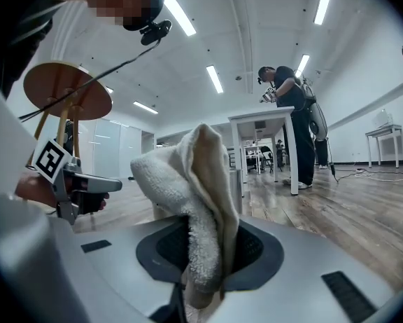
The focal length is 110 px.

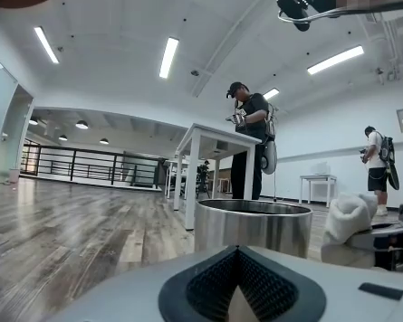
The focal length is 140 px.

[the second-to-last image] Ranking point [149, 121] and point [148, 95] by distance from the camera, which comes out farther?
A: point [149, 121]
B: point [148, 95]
A
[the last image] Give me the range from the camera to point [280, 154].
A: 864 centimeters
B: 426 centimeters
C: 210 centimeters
B
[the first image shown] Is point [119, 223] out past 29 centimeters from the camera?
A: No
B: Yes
B
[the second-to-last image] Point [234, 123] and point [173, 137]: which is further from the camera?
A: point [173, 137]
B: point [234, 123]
A
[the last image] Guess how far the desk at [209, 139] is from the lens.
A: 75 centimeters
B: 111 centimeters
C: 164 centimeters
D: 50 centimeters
B
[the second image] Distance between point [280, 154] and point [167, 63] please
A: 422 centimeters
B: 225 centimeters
A
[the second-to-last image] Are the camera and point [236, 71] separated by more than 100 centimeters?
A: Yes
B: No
A
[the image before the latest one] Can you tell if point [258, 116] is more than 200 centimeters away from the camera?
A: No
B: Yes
A
